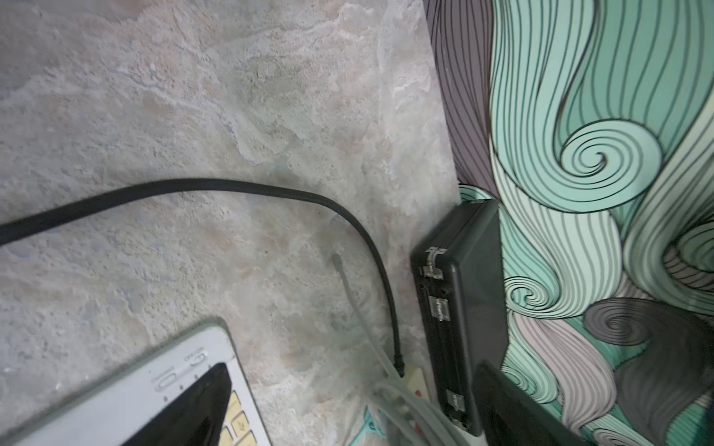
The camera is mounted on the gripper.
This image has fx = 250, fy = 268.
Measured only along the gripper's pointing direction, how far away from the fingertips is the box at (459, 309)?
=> 17.3 centimeters
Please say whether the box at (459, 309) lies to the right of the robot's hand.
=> yes
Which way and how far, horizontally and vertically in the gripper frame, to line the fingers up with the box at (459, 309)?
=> right: 13.4 centimeters, down: 13.8 centimeters
